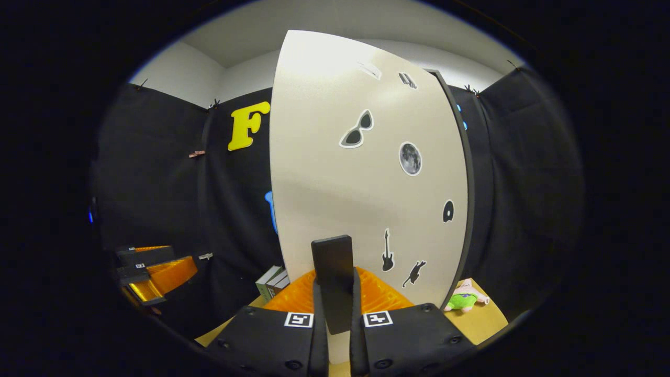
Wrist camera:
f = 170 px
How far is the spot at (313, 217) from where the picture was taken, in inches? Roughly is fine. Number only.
5
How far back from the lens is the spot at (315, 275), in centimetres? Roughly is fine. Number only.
12
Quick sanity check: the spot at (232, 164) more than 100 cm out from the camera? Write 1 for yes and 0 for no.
0
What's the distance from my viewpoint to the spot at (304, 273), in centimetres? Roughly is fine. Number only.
13
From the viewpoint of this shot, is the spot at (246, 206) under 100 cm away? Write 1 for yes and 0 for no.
1
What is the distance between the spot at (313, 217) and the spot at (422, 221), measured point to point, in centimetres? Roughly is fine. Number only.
11
